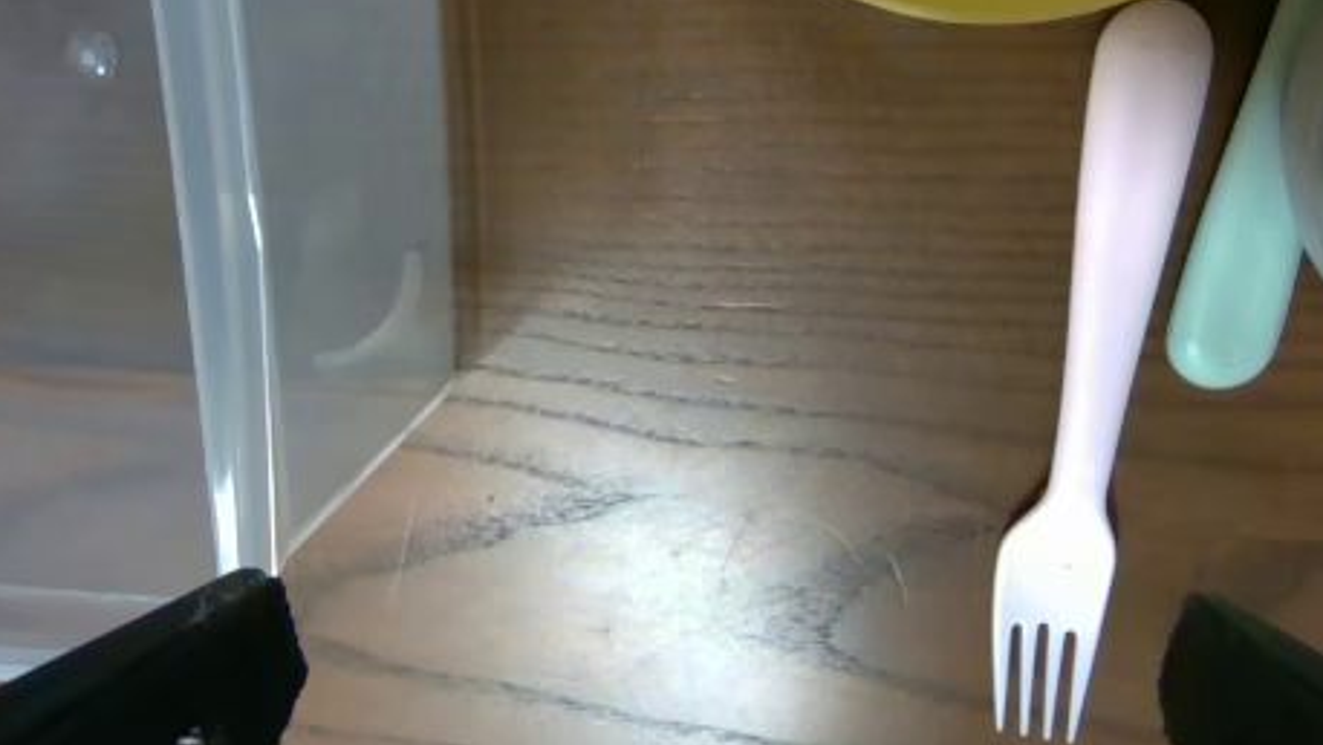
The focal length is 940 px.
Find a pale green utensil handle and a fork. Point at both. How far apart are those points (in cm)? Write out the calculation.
Pale green utensil handle: at (1249, 244), depth ≈ 18.4 cm
Fork: at (1055, 564), depth ≈ 20.9 cm
Gap in the image plane ≈ 7.6 cm
Depth gap = 20.9 - 18.4 = 2.5 cm
Total distance = sqrt(gap in the image plane^2 + depth gap^2) = sqrt(7.6^2 + 2.5^2) = 8.0 cm
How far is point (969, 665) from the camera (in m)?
0.224
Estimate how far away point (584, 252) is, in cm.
21.3
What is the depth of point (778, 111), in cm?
19.9
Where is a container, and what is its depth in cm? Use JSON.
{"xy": [125, 142], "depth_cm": 22.0}
